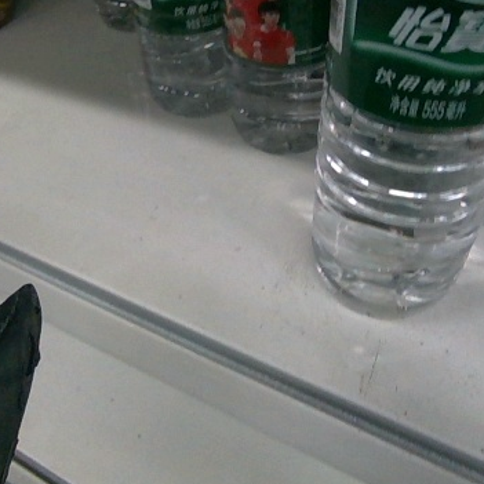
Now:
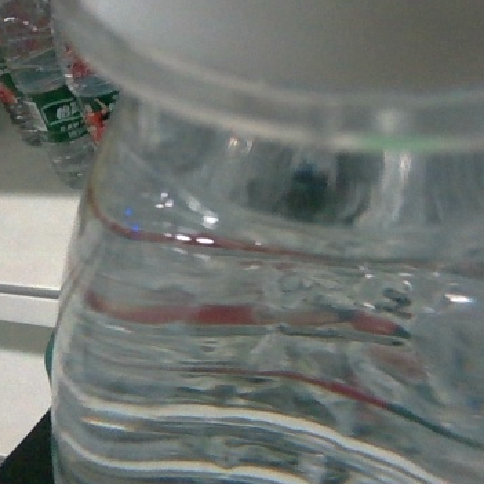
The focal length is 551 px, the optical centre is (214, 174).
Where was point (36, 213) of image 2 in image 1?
[104, 137]
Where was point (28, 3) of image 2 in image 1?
out of view
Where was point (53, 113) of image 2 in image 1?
out of view
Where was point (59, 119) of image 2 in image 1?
out of view
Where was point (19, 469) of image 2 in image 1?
on the gripper
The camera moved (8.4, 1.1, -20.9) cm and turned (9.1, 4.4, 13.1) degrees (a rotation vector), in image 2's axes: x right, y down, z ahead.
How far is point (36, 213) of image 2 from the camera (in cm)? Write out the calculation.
In image 1: (104, 137)
Lens distortion: small
Corrected for the turn = (104, 137) rotated by (-9.1, -4.4, -13.1) degrees = (63, 256)
Parallax in y = 256 − 213 = 43 px
Pixels from centre = 256 − 174 = 82 px
Depth = (focal length × move down − pixels from centre × move ahead) / parallax = (551 × 1.1 − 82 × (-20.9)) / 43 = (606.1 − (-1713.8)) / 43 = 2319.9 / 43 = 54.0 cm
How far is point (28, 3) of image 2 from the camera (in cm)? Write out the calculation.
In image 1: out of view, so can't triangulate
Depth by eye ≈ 45.3 cm
